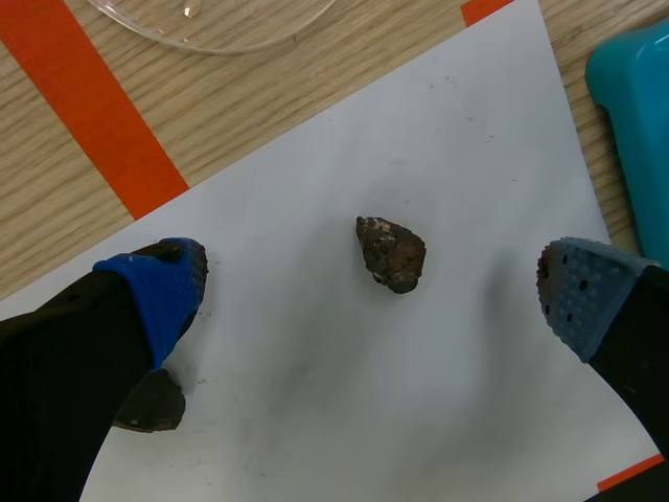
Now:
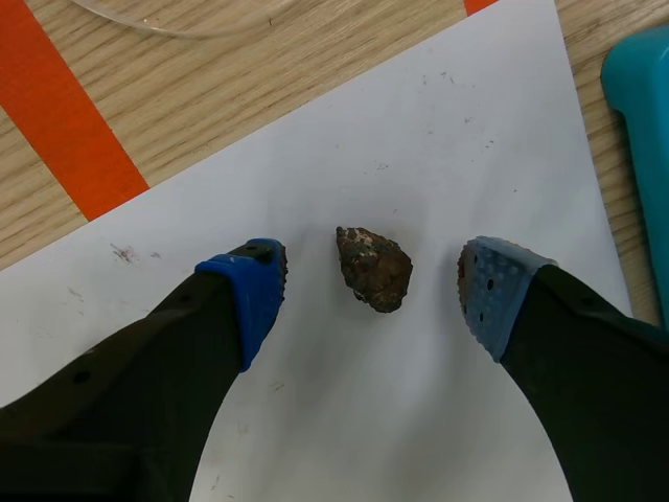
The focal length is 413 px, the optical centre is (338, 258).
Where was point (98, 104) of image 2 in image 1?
[145, 115]
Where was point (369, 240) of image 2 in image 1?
[387, 226]
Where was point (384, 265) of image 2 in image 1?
[401, 247]
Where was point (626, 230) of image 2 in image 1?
[615, 213]
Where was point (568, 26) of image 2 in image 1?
[554, 33]
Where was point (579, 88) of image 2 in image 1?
[567, 87]
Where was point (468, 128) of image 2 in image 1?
[471, 125]
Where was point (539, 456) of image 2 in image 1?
[546, 427]
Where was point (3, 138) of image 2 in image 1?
[63, 148]
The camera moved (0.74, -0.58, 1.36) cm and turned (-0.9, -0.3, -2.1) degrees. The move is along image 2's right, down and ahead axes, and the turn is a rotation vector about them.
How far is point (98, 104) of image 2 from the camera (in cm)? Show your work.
Match in image 1: (145, 115)
Lens distortion: small
Without the rotation = (145, 115) rotated by (0.9, 0.3, 2.1) degrees = (152, 101)
Shift in x = 152 - 98 = 54 px
Pixels from centre = 152 - 338 = -186 px
Depth = (focal length * move right - pixels from centre * move ahead) / shift = (413 * 0.74 - (-186) * 1.36) / 54 = (305.62 - (-252.96)) / 54 = 558.58 / 54 = 10.3 cm
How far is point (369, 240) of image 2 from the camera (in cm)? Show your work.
Match in image 1: (387, 226)
Lens distortion: small
Without the rotation = (387, 226) rotated by (0.9, 0.3, 2.1) degrees = (391, 221)
Shift in x = 391 - 369 = 22 px
Pixels from centre = 391 - 338 = 53 px
Depth = (focal length * move right - pixels from centre * move ahead) / shift = (413 * 0.74 - 53 * 1.36) / 22 = (305.62 - 72.08) / 22 = 233.54 / 22 = 10.6 cm
